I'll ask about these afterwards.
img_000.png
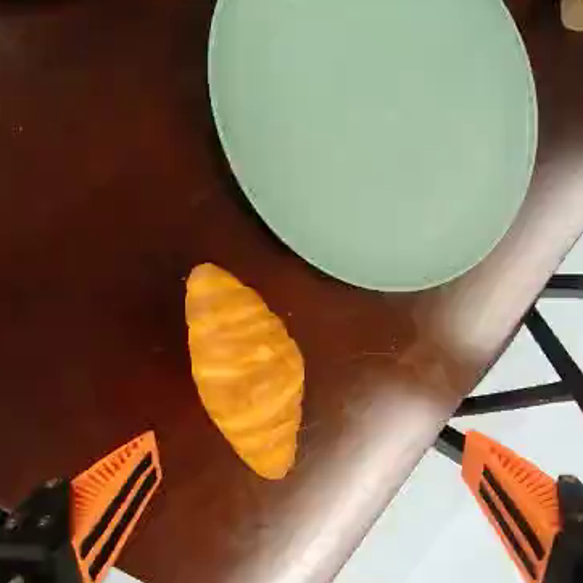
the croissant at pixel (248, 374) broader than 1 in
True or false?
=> True
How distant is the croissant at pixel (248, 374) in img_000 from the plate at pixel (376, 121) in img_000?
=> 7.9 in
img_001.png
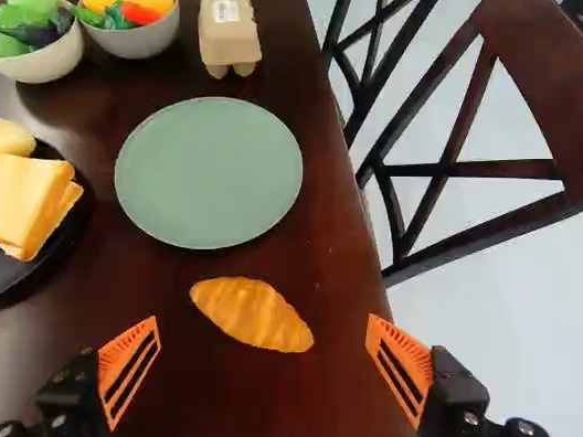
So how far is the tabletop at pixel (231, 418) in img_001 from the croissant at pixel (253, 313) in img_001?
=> 4.3 in
